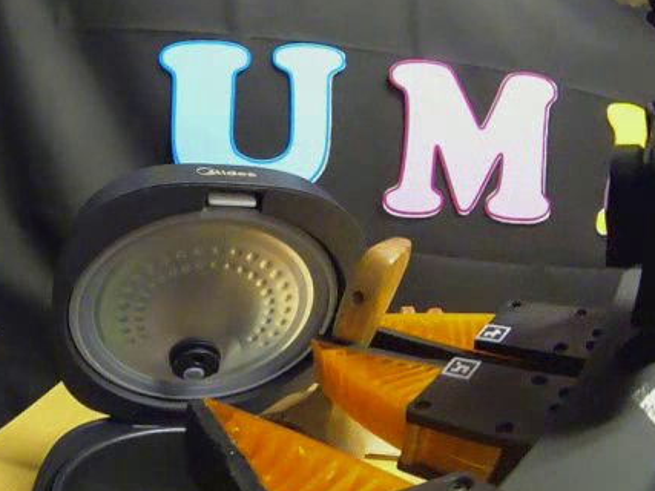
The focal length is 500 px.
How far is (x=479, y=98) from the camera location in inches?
34.83

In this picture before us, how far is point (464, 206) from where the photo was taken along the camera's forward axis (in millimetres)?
919

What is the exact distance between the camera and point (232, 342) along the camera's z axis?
15.80 inches

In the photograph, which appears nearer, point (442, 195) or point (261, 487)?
point (261, 487)

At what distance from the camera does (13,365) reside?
0.826m

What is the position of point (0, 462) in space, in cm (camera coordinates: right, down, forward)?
(-32.8, 30.4, 42.4)

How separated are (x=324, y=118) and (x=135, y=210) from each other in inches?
24.64

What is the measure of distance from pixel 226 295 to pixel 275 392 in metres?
0.123

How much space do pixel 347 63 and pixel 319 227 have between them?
0.616 meters

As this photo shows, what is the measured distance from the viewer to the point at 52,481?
28.4cm

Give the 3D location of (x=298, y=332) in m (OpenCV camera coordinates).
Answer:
(-0.021, 0.081, 0.409)

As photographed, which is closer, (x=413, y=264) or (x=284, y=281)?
(x=284, y=281)

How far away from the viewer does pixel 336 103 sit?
0.856 m

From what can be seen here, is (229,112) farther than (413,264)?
No

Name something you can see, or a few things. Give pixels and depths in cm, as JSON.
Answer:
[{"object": "lid", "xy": [203, 292], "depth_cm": 36.5}]

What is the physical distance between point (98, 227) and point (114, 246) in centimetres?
2.1

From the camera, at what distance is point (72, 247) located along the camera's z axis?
28.3cm

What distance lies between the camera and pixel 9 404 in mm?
831
